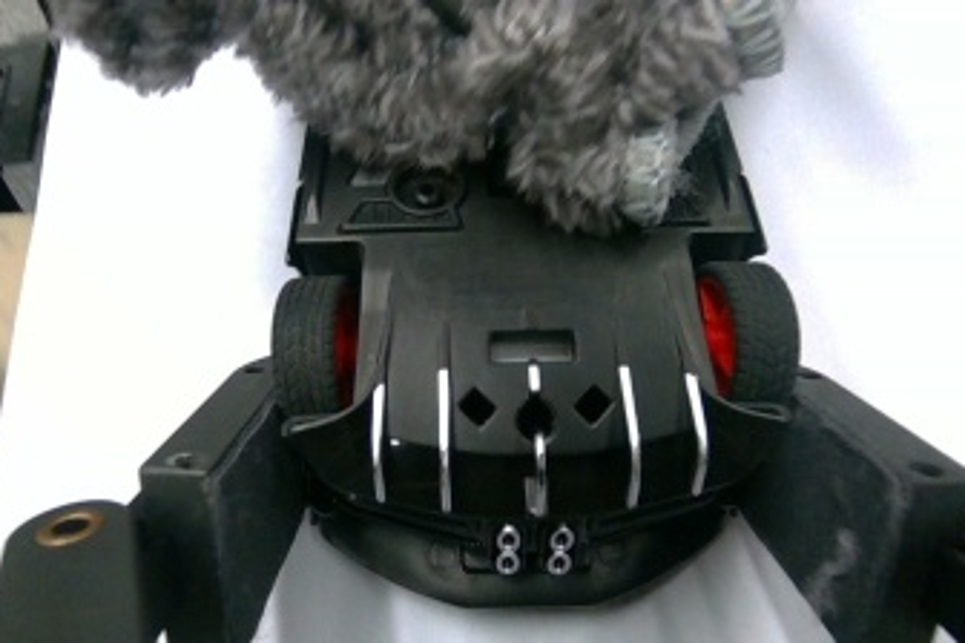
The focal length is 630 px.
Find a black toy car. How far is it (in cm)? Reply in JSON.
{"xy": [538, 374], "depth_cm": 7.2}
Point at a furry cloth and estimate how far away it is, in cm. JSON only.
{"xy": [584, 78], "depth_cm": 8.0}
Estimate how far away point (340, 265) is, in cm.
8.5
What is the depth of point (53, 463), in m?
0.110
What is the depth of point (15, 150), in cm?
105.2
